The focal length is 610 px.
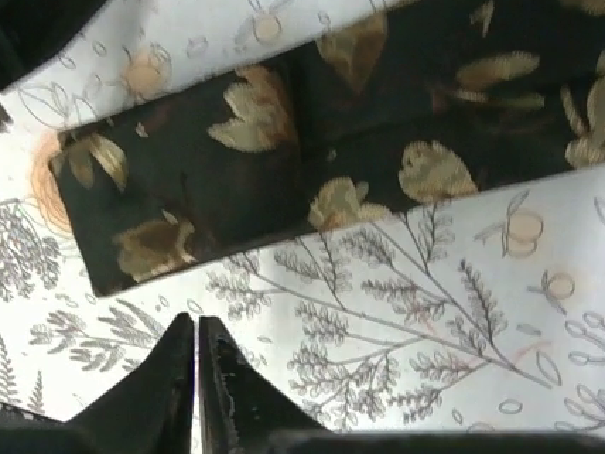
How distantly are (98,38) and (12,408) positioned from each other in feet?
0.56

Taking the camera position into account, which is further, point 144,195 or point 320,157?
point 320,157

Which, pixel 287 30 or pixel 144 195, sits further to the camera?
pixel 287 30

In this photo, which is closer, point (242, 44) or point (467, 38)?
point (467, 38)

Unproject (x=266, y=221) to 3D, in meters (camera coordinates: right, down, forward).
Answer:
(-0.010, -0.002, 0.169)

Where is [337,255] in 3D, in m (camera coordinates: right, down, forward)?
(0.011, 0.010, 0.208)

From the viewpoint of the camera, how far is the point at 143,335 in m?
0.24

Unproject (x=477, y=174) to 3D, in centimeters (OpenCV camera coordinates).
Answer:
(4.8, -1.5, 18.3)

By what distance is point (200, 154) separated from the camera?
6.47 inches

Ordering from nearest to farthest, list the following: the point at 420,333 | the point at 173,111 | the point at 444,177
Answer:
the point at 173,111 < the point at 444,177 < the point at 420,333

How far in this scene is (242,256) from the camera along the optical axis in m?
0.22

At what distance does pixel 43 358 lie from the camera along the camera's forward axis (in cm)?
25.3

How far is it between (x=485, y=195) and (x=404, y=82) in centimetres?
4.2

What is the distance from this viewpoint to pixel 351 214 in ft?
0.65

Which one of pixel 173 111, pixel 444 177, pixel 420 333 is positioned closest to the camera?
pixel 173 111

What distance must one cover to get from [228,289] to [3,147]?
4.43 inches

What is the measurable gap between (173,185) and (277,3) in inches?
2.83

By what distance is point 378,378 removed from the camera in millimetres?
212

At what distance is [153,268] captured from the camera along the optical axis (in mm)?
176

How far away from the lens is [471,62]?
0.17 m

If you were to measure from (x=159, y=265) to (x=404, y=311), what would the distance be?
0.269 feet

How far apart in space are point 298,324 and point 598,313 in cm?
9.0

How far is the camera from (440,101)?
17.8cm
